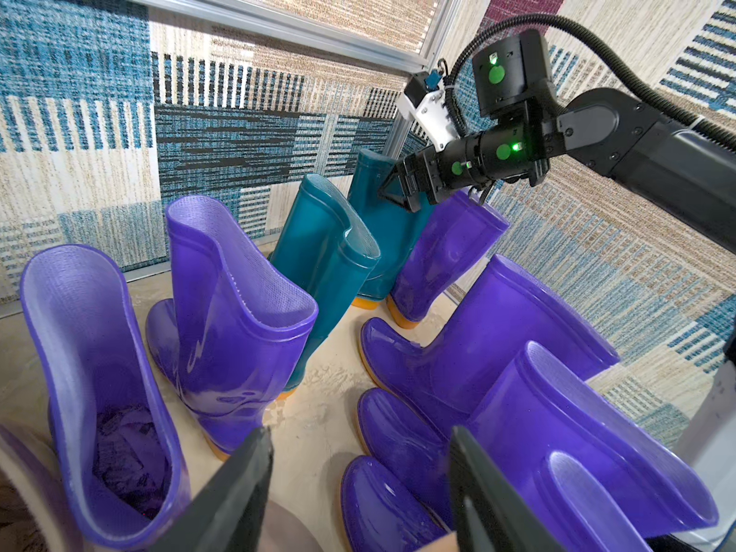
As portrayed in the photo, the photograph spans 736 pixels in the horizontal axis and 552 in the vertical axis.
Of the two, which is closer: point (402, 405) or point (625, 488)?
point (625, 488)

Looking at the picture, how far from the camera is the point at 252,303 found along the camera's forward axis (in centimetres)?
22.5

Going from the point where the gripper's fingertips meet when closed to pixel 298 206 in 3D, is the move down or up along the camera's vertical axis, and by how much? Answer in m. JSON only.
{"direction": "up", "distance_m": 0.127}

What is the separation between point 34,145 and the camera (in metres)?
0.36

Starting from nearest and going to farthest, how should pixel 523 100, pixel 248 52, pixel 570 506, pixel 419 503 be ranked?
pixel 570 506, pixel 523 100, pixel 419 503, pixel 248 52

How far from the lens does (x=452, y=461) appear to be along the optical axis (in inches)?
3.74

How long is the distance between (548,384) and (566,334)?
5.22 inches

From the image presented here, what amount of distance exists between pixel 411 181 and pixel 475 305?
180mm

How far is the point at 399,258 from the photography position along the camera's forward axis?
0.58 metres

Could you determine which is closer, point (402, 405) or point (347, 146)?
point (402, 405)

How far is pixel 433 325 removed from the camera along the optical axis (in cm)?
67.2

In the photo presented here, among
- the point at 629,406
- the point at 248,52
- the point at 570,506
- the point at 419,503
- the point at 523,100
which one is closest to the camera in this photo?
the point at 570,506

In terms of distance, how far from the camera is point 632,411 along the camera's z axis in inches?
26.18

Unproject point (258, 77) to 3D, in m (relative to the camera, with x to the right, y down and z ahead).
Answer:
(-0.177, -0.301, 0.488)

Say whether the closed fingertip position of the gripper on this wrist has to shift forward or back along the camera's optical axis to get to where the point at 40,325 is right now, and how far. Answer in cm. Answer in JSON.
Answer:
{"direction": "forward", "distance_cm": 6.3}

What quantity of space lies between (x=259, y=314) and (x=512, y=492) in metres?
0.19

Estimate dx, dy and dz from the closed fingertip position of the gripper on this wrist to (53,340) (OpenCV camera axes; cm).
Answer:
(-16.7, -1.5, 6.6)

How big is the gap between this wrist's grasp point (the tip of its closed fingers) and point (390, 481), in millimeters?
350

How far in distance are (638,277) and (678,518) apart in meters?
0.48

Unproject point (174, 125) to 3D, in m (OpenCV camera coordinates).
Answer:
(-0.286, -0.208, 0.445)

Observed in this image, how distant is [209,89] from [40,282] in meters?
0.38

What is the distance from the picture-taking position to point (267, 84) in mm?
505

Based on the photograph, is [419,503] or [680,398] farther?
[680,398]

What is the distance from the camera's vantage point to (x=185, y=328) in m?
0.30

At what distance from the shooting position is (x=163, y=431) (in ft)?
0.48

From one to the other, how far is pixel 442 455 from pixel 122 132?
1.902ft

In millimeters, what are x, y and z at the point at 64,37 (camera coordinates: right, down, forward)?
(-326, -240, 318)
